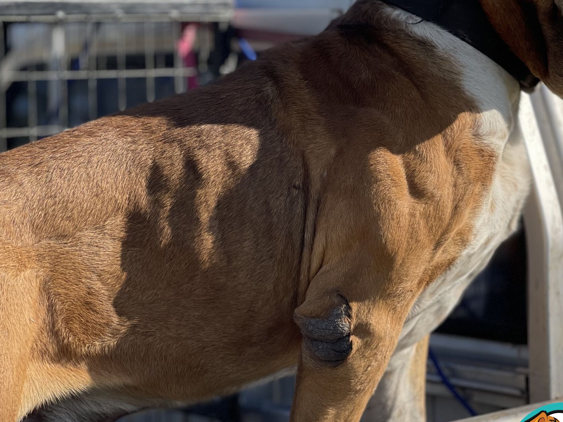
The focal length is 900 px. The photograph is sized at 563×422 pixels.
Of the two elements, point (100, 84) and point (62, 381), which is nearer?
point (62, 381)

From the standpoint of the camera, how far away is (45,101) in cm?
445

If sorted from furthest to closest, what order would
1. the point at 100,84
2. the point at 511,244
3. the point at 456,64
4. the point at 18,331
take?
the point at 100,84 → the point at 511,244 → the point at 456,64 → the point at 18,331

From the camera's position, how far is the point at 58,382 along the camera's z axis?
2.05 m

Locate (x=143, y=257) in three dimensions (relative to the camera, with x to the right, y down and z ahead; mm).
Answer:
(-326, 109, 2119)

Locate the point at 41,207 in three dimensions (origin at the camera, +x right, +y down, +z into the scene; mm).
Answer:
(-548, -7, 2034)

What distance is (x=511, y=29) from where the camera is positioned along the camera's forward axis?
238 cm

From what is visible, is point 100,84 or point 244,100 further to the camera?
point 100,84

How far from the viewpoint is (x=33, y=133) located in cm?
295

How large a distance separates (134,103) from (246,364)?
6.11 ft

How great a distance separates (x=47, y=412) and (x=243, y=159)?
2.53 ft

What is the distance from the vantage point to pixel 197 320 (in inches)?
86.1

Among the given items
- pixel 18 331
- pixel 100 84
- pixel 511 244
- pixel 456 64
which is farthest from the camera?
pixel 100 84

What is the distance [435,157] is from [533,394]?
0.80 metres

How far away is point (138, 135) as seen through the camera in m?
2.24

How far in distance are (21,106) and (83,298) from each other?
8.76ft

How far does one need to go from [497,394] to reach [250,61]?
1245 millimetres

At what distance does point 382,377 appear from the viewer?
2.66 m

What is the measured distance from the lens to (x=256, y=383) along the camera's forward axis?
242cm

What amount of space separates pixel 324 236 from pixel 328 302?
16 cm

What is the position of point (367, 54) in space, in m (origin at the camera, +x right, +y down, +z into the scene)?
(0.23, -0.41, 2.37)

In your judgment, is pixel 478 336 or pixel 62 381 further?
pixel 478 336

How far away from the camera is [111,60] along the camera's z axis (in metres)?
4.04
